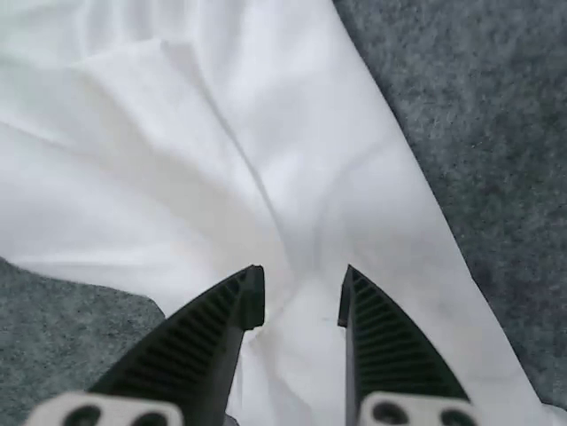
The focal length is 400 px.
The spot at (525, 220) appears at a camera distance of 174 mm.
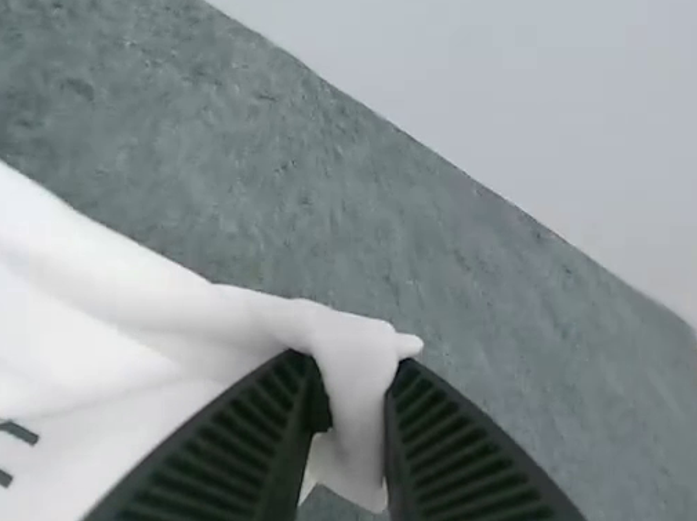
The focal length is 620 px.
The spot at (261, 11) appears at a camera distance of 347 mm.
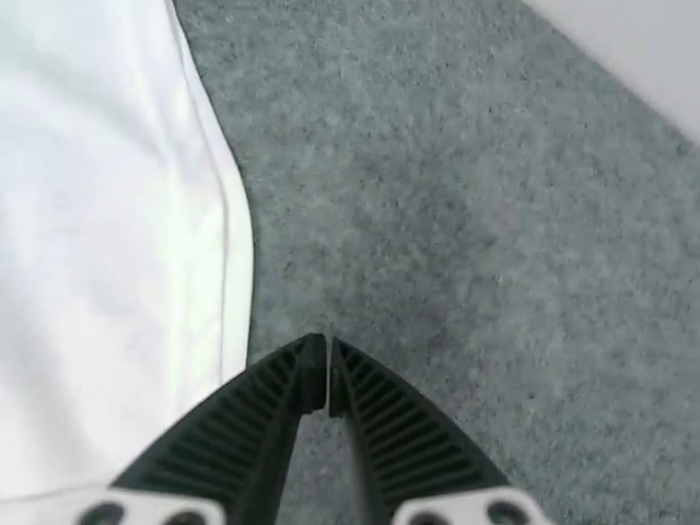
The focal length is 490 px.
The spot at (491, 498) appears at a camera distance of 75 mm.
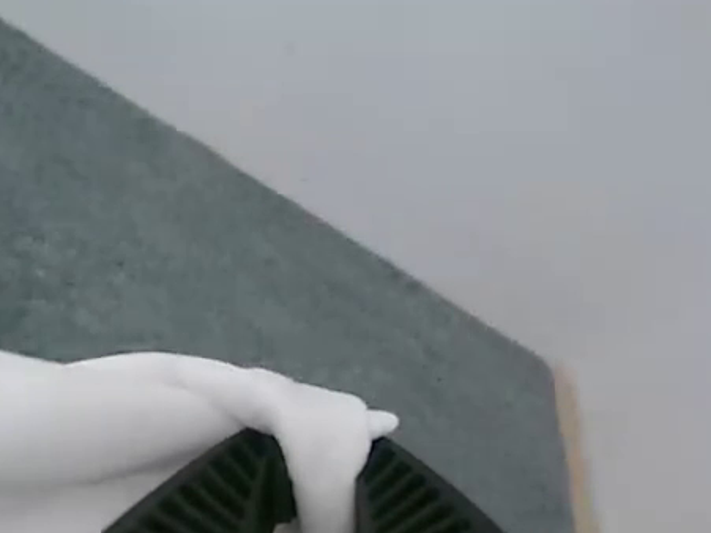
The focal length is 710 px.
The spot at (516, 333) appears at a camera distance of 693 mm.
